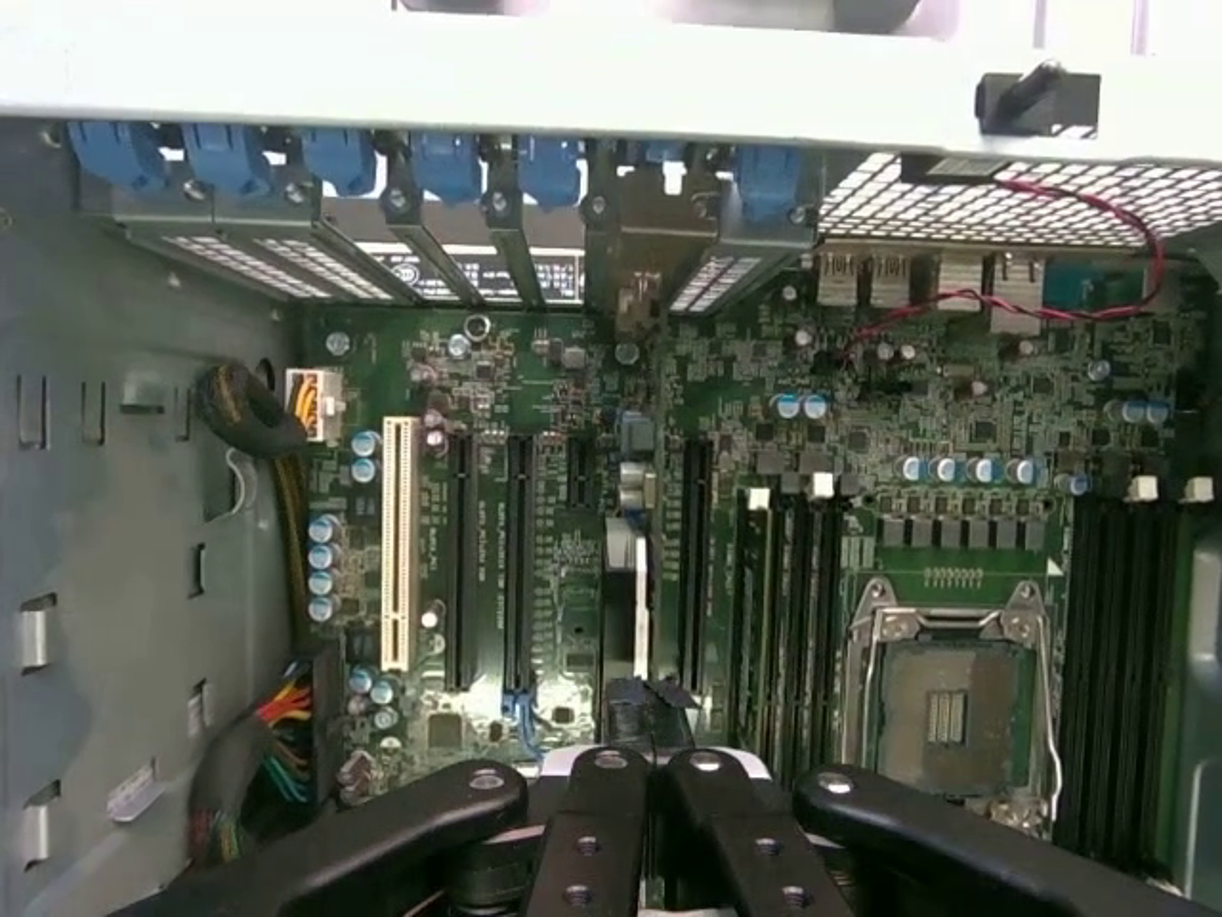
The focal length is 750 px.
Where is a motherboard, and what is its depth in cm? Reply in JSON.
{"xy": [787, 514], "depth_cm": 26.4}
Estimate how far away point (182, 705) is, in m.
0.20
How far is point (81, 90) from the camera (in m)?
0.11
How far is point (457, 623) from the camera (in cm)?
26.0
